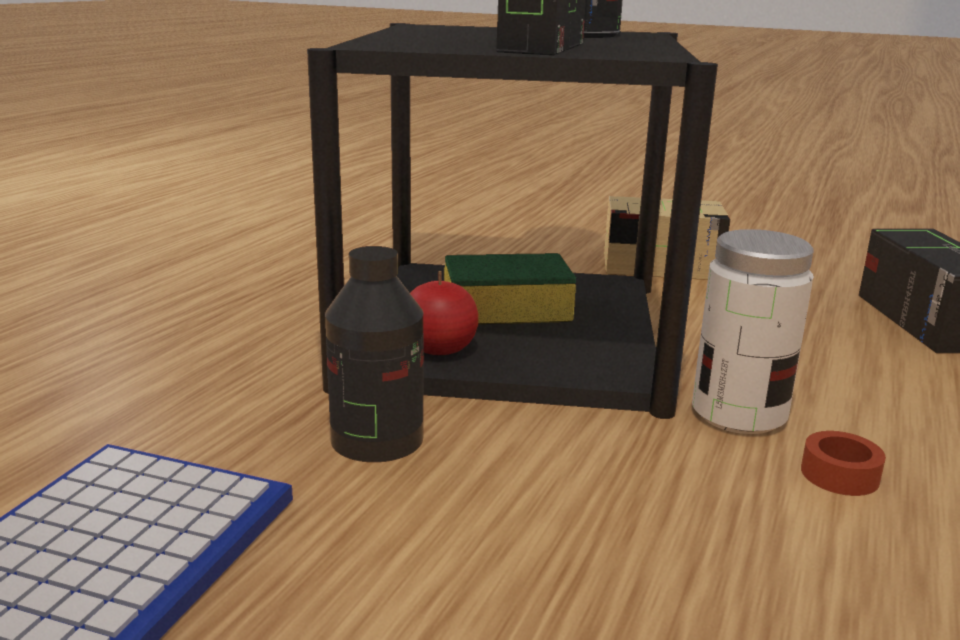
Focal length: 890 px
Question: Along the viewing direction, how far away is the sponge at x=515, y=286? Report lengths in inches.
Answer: 29

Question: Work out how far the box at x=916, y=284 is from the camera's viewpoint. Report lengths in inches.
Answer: 31

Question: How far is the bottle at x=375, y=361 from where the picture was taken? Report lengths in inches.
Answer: 21

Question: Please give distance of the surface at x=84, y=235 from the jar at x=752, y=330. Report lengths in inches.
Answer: 30

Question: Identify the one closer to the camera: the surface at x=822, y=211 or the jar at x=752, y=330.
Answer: jar at x=752, y=330

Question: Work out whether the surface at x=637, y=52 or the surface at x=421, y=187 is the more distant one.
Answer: surface at x=421, y=187

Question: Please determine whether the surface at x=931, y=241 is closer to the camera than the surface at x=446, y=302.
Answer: No

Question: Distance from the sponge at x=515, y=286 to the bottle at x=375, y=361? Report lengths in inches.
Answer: 9

